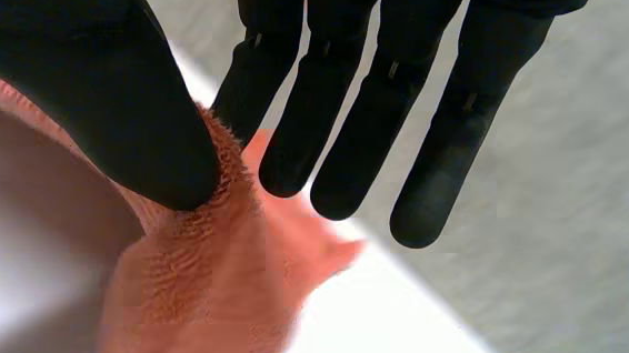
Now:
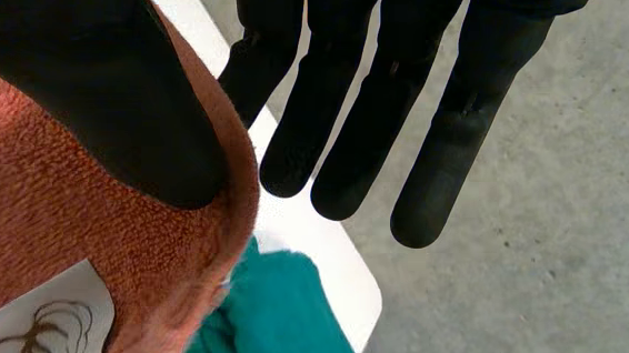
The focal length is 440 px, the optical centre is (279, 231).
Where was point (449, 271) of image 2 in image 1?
[610, 339]
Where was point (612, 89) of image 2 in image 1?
out of view
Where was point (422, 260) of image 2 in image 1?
[568, 332]
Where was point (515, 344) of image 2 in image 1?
out of view
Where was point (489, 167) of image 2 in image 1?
out of view
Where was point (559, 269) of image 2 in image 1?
out of view
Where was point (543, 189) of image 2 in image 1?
out of view
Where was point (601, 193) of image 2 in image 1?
out of view
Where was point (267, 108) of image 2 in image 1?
hidden
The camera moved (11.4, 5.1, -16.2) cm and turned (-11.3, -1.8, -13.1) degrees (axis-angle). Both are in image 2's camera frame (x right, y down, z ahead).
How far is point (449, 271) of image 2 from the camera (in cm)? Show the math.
In image 1: (610, 339)
Lens distortion: small
Corrected for the turn = (610, 339) rotated by (11.3, 1.8, 13.1) degrees = (594, 324)
Shift in x = 594 - 449 = 145 px
Pixels from centre = 594 - 279 = 315 px
Depth = (focal length × move right - pixels from centre × move ahead) / shift = (440 × 11.4 - 315 × (-16.2)) / 145 = (5016 - (-5103)) / 145 = 10119 / 145 = 69.8 cm
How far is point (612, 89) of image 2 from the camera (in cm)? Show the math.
In image 1: out of view, so can't triangulate
Depth ≈ 52.3 cm
